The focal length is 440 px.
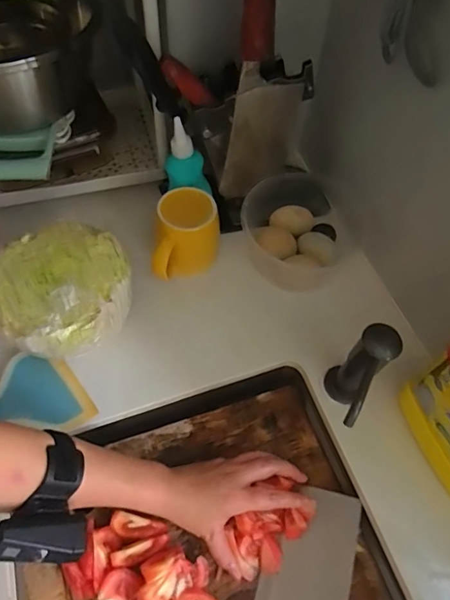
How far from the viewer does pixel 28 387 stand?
1.607 feet

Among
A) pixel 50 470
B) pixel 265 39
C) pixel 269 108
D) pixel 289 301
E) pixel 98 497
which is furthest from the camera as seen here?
pixel 289 301

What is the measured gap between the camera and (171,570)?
0.422m

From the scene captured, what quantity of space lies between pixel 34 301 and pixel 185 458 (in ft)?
0.811

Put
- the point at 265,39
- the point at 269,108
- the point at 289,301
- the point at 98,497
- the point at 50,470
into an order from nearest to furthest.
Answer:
the point at 50,470, the point at 98,497, the point at 265,39, the point at 269,108, the point at 289,301

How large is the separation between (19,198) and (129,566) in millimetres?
469

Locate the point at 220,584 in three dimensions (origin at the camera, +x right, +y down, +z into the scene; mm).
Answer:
(-5, 291, 445)

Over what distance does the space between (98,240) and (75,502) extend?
255 mm

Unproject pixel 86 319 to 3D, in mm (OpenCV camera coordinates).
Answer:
(-135, 19, 422)

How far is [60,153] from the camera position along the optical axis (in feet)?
1.878

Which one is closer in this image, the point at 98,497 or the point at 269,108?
the point at 98,497

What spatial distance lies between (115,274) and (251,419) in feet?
0.803

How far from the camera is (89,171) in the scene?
64.5 centimetres

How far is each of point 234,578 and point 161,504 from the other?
11.0cm

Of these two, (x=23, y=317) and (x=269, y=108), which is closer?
(x=23, y=317)

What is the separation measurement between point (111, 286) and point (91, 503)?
209mm

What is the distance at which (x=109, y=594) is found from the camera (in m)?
0.417

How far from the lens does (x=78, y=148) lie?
1.913 ft

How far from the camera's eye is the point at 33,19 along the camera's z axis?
22.00 inches

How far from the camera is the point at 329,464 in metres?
0.514

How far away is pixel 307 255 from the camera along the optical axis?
0.575 meters

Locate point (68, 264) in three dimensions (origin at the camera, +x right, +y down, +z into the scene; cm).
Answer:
(-16.2, -3.7, 44.9)

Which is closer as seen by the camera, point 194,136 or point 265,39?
point 265,39
